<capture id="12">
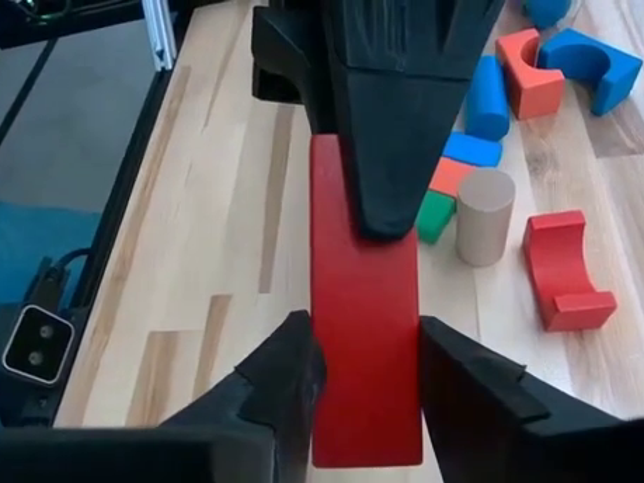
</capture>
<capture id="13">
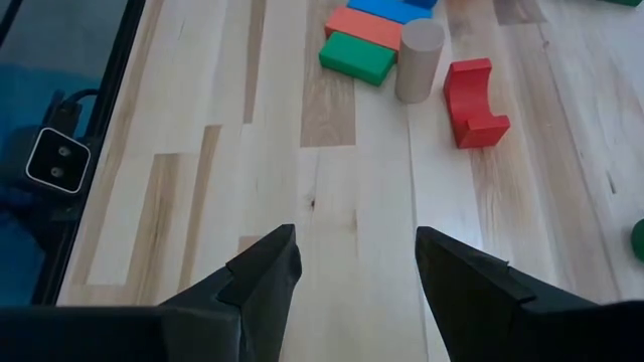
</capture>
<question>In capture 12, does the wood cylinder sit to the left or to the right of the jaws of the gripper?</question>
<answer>right</answer>
